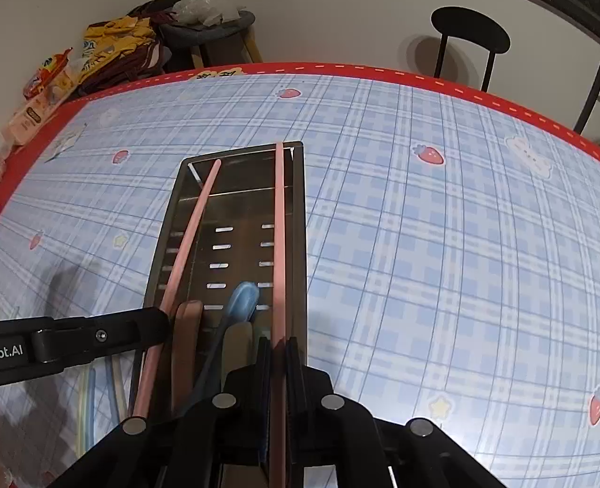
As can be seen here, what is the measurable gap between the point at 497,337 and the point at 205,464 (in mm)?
188

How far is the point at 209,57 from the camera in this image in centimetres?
90.7

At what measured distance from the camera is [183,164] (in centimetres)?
21.1

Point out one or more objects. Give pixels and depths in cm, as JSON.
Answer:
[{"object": "blue spoon", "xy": [242, 300], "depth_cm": 16.9}]

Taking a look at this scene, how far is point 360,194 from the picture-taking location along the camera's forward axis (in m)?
0.226

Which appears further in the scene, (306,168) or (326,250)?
(306,168)

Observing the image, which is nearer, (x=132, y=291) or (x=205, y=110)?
(x=132, y=291)

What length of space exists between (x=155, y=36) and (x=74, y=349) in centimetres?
101.2

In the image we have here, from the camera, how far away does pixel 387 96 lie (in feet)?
0.985

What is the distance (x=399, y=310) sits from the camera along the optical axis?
0.571ft

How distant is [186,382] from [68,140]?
51.5 centimetres

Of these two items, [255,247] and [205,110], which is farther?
[205,110]

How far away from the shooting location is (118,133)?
1.131 feet

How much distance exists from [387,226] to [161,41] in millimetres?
973

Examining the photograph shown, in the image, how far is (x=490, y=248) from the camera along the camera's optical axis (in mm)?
188

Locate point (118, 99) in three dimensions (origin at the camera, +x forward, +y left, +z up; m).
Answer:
(0.423, 0.333, 0.286)

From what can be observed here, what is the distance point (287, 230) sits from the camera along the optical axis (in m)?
0.164

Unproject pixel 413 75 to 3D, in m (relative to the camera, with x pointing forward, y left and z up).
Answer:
(0.330, -0.160, 0.235)
